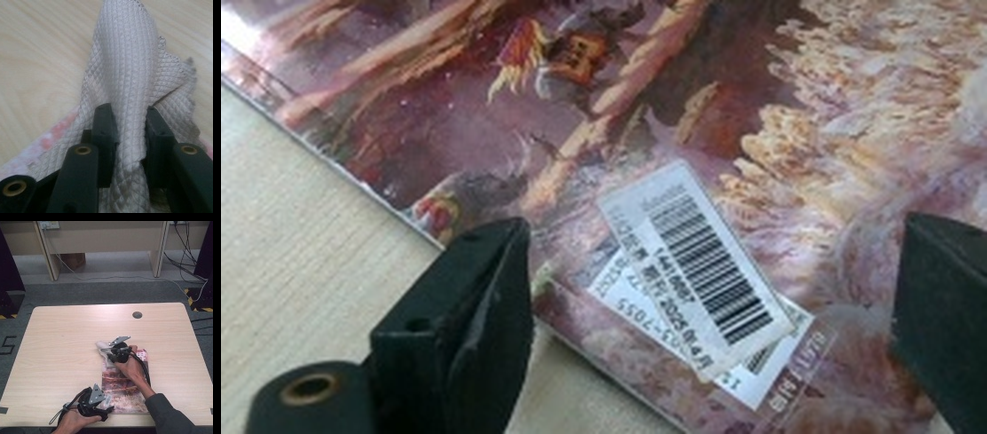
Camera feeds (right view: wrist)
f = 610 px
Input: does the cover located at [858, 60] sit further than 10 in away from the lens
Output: No
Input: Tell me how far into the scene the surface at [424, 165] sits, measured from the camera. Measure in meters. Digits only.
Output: 0.128
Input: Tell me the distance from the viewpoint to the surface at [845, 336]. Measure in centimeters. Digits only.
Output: 10.2
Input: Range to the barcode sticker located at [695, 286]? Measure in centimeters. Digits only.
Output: 11.0
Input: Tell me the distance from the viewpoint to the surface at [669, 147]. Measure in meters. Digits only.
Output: 0.123
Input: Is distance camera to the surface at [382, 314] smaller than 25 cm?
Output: Yes
